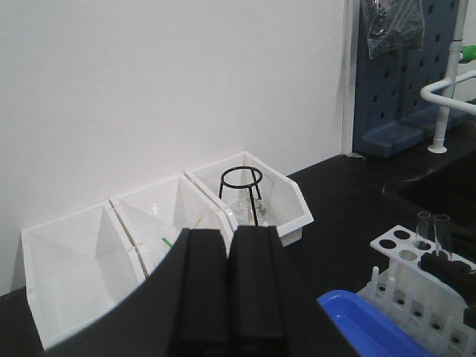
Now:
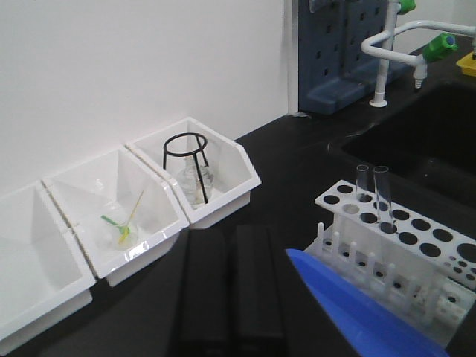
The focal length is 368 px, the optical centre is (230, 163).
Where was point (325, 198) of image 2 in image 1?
[381, 241]
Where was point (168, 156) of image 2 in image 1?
[224, 187]
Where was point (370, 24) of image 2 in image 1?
[429, 71]
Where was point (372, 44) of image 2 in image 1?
[432, 92]
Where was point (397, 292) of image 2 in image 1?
[455, 347]
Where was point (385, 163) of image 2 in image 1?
[446, 212]
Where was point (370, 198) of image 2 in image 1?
[429, 246]
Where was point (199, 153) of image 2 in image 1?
[254, 186]
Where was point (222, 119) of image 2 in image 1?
[276, 155]
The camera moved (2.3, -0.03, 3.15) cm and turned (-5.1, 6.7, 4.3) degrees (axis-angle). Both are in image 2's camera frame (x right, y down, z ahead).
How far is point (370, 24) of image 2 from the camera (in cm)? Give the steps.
Match in image 1: (429, 71)
Lens distortion: small
Without the rotation = (429, 71) rotated by (5.1, -6.7, -4.3) degrees = (373, 28)
Shift in y = 28 − 24 = 4 px, too small to triangulate
Estimated depth ≈ 104.8 cm
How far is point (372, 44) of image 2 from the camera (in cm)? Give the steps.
Match in image 1: (432, 92)
Lens distortion: small
Without the rotation = (432, 92) rotated by (5.1, -6.7, -4.3) degrees = (376, 49)
Shift in y = 49 − 44 = 5 px, too small to triangulate
Estimated depth ≈ 85.5 cm
